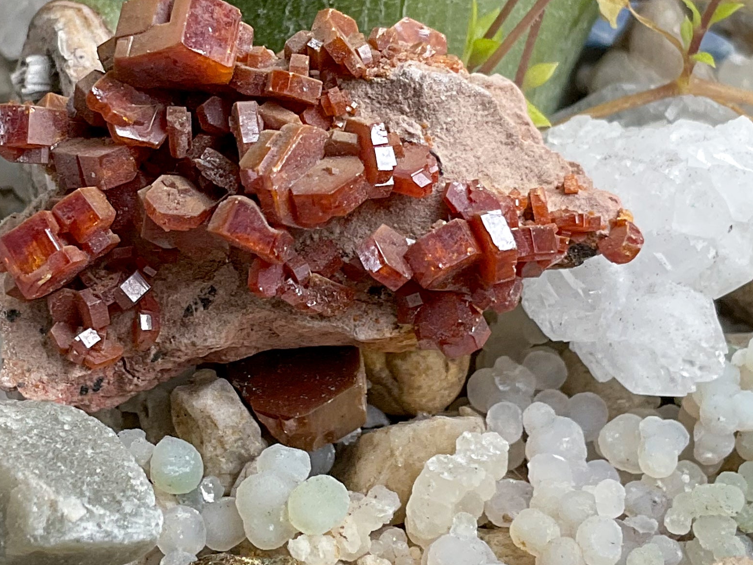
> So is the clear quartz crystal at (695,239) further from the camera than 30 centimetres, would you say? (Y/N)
N
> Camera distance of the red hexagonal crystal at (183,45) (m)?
0.155
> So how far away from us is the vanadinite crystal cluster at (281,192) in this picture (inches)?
6.1
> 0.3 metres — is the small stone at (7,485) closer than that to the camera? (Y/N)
Y
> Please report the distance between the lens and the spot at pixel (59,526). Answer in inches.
5.8
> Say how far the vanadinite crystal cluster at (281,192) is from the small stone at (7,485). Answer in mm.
32
